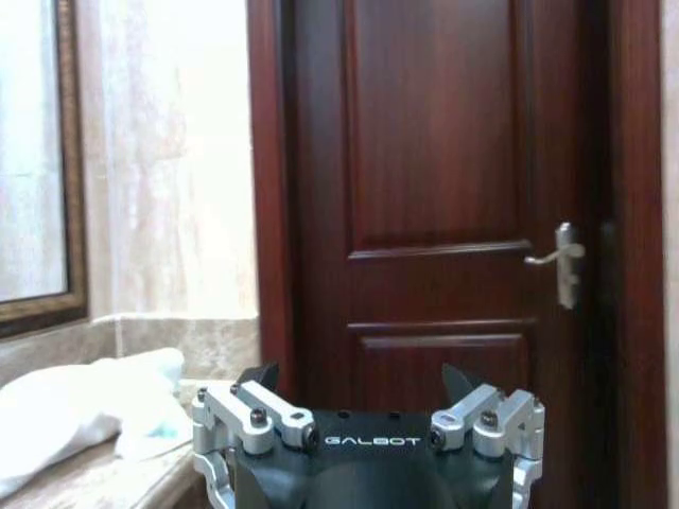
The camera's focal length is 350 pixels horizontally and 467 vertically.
> Tell me how far it is between the towel at (90, 408) and the point at (516, 270). Answer in a sentence.
They're about 87.3 cm apart.
> How far is the towel at (90, 408) from where the picture was taken? Answer in a sentence.
The camera is 55.2 cm from the towel at (90, 408).
> Could you work out the distance between the point at (440, 305) and the point at (84, 419)? Tell me briefly.
Estimated: 72.4 cm.
> which one is more distant the point at (553, 293) or the point at (84, 419)
Answer in a sentence.
It's the point at (553, 293).
> So how far away from us is the point at (139, 257) in this picture? Tell me briefly.
About 87.2 cm from the camera.
